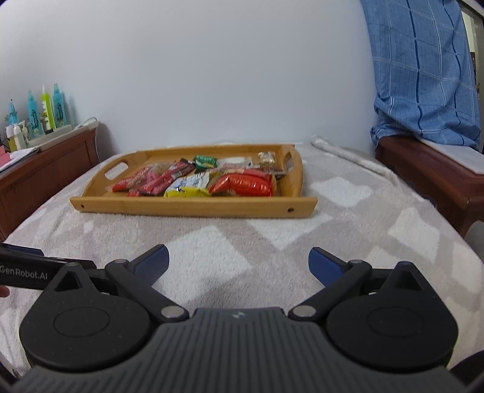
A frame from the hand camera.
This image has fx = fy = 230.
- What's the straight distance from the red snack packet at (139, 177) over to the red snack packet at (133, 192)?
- roughly 0.042 metres
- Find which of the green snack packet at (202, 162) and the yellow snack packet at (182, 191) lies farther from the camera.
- the green snack packet
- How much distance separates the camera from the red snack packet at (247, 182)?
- roughly 0.281 metres
